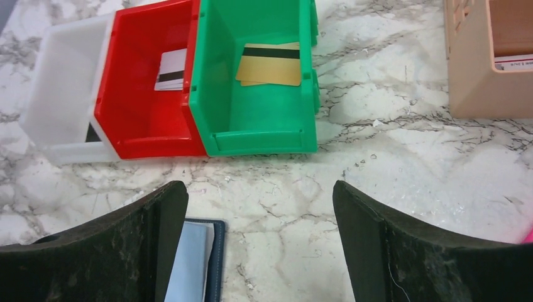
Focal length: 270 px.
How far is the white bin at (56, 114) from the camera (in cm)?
35.9
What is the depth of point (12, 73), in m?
0.496
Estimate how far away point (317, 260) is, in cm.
27.3
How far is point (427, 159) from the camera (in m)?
0.268
